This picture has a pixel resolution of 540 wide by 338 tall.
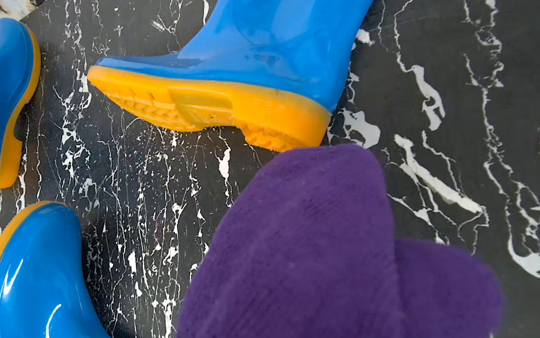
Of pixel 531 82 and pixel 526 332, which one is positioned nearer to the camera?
pixel 526 332

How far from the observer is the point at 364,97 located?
0.238m

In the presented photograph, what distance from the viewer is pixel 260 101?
0.633ft

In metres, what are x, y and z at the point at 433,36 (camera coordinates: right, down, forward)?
(0.128, -0.097, 0.232)

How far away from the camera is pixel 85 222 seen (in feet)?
1.031

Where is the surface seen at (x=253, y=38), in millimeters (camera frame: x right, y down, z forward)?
(-15, -102, 234)

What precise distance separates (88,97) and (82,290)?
0.772 ft

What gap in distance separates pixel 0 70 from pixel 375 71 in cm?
47.1

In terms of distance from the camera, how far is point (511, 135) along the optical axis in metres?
0.203

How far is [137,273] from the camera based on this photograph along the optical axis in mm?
276

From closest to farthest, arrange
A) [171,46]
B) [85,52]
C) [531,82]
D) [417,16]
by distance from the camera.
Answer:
[531,82] < [417,16] < [171,46] < [85,52]

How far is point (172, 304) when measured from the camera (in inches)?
10.04

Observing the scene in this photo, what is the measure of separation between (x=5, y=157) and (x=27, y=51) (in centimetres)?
15.1

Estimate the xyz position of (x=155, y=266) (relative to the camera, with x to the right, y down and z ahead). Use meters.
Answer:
(-0.119, 0.095, 0.270)

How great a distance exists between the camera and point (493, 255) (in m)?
0.191

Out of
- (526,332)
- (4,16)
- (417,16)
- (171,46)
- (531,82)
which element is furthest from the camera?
(4,16)

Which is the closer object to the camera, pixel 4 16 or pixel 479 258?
pixel 479 258

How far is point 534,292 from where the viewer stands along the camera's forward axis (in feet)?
0.596

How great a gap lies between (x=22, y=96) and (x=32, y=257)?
0.268 meters

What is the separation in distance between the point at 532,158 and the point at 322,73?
0.149 meters

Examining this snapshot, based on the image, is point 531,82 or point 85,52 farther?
point 85,52

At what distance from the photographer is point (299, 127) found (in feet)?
0.630
